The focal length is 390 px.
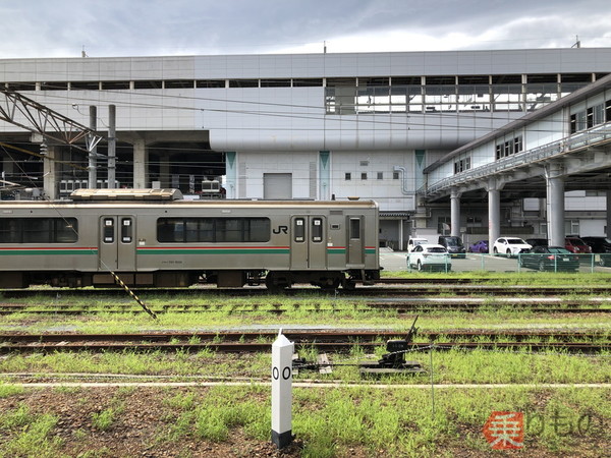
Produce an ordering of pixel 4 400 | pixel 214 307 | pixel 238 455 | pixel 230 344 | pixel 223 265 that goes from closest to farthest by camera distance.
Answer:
1. pixel 238 455
2. pixel 4 400
3. pixel 230 344
4. pixel 214 307
5. pixel 223 265

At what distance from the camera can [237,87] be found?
46.2 m

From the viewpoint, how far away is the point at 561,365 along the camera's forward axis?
628 cm

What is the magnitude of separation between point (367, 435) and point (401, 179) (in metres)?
44.3

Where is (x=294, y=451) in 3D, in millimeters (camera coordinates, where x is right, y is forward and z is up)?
(-104, 3836, -2165)

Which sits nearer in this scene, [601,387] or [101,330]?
[601,387]

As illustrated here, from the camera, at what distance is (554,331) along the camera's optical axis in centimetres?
867

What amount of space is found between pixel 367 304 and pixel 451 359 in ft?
17.8

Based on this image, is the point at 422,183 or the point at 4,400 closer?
the point at 4,400

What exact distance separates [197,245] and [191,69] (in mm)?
38353

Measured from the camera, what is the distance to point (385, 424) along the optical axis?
4.26 m

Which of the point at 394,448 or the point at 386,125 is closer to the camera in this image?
the point at 394,448

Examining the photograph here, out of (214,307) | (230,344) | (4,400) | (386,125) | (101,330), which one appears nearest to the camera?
(4,400)

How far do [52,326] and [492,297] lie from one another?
42.6 feet

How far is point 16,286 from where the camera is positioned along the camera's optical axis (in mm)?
13453

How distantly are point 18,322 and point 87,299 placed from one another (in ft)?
9.87

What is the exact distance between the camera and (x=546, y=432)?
4.14m

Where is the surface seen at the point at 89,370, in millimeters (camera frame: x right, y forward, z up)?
(-3448, 6281, -2264)

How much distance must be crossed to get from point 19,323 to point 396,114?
40.9 m

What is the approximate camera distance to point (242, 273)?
13758mm

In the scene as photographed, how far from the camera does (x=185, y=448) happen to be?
3941mm

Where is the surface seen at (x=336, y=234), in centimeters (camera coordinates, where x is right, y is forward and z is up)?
(106, 1341, -19)

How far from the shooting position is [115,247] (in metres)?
13.2
